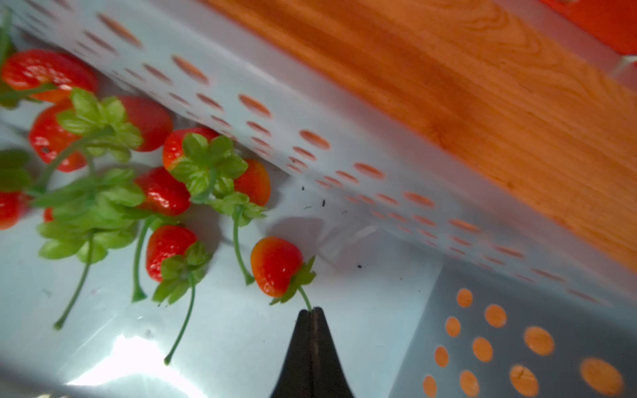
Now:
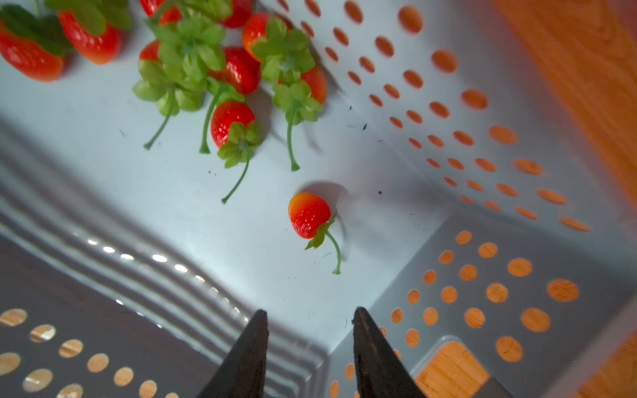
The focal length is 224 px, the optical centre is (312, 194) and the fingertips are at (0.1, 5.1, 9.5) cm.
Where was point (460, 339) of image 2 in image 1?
out of view
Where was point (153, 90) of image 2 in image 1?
[67, 245]
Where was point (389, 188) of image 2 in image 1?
[368, 258]
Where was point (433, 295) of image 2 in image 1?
[451, 382]
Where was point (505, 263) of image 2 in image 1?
[520, 334]
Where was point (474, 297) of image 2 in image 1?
[499, 385]
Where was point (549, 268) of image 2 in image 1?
[573, 342]
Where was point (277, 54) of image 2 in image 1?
[201, 170]
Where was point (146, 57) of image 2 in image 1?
[47, 218]
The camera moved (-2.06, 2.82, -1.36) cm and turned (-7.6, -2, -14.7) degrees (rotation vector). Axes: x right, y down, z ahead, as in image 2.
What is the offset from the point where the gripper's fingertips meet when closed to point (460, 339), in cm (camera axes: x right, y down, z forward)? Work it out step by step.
Match in image 1: out of view, so can't triangulate
Depth by eye ≈ 10.0 cm
Right of the camera ≈ 6.6 cm
Down from the camera ≈ 6.1 cm
Offset = (right, down, depth) − fingertips = (6.6, 6.1, 10.0) − (0.1, 5.1, 9.5) = (6.5, 1.0, 0.5) cm
Between the fingers? no
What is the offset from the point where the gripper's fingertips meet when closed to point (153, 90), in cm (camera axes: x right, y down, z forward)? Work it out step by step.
Match in image 1: (67, 245)
Lens distortion: small
With the camera's turn undone = (67, 245) rotated by (7.6, 2, 14.7) degrees = (83, 154)
Disparity in x = 83 − 153 = -70 px
Pixels from centre = 83 − 312 = -229 px
Depth = (focal length × move right − pixels from centre × move ahead) ÷ disparity = (224 × (-2.06) − (-229) × (-1.36)) ÷ (-70) = (-461.44 − 311.44) ÷ (-70) = -772.88 ÷ (-70) = 11.0 cm
Right of the camera ≈ -7.8 cm
Down from the camera ≈ -4.8 cm
Offset = (right, down, depth) − fingertips = (-7.8, -4.8, 11.0) − (0.1, 5.1, 9.5) = (-7.9, -9.9, 1.5) cm
Between the fingers? no
